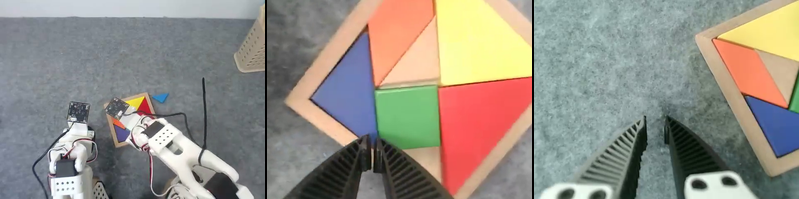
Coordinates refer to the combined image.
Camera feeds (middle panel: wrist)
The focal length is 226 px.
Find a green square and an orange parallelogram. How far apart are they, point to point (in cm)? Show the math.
Green square: pixel (407, 116), depth: about 12.5 cm
Orange parallelogram: pixel (400, 27), depth: about 12.3 cm
Offset across the image: about 4.9 cm
Depth offset = 12.5 - 12.3 = 0.2 cm
Distance = sqrt(offset across the image^2 + depth offset^2) = sqrt(4.9^2 + 0.2^2) = 4.9 cm
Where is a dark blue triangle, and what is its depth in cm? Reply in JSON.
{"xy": [347, 93], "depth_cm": 12.3}
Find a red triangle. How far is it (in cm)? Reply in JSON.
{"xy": [479, 122], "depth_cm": 12.9}
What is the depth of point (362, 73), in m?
0.123
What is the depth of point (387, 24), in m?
0.122
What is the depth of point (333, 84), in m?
0.122
